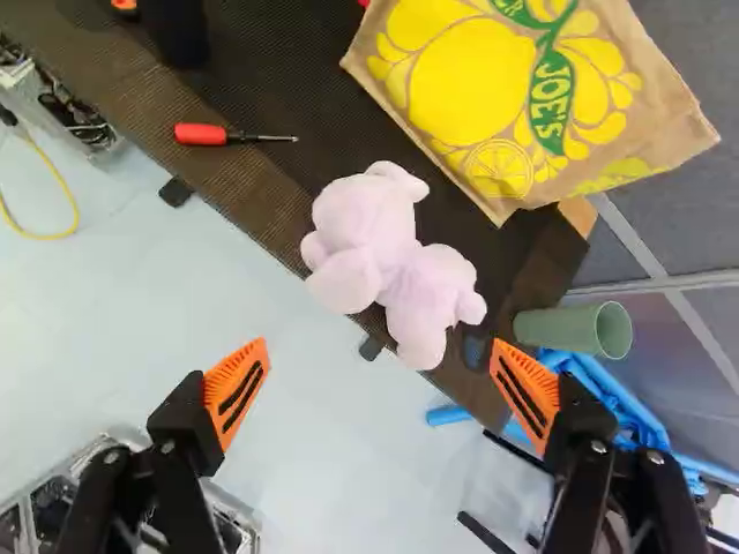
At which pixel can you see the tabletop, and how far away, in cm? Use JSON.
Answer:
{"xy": [276, 191], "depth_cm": 41.9}

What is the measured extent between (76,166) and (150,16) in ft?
2.683

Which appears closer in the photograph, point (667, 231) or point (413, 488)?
point (667, 231)

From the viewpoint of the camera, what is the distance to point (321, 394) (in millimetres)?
990

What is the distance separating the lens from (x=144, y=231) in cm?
85.8

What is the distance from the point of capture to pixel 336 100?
47.0 centimetres

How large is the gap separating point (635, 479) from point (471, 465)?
1294 mm

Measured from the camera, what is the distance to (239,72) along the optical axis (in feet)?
1.375

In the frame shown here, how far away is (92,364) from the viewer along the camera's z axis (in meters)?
0.780

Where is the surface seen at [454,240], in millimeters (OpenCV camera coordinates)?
(139, -91, 521)

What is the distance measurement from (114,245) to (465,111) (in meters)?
1.032

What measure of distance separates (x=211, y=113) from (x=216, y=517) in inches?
38.94

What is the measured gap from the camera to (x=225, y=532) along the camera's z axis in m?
0.754

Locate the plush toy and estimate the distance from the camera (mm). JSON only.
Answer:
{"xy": [366, 221], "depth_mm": 274}

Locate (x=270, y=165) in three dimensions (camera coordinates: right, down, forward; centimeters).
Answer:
(-16.7, -18.8, 42.1)

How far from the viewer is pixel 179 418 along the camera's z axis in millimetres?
110

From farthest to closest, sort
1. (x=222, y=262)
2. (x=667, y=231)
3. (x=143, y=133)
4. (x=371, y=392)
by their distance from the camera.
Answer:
(x=371, y=392) → (x=222, y=262) → (x=667, y=231) → (x=143, y=133)

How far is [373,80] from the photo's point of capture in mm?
467

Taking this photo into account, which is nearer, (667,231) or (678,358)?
(667,231)
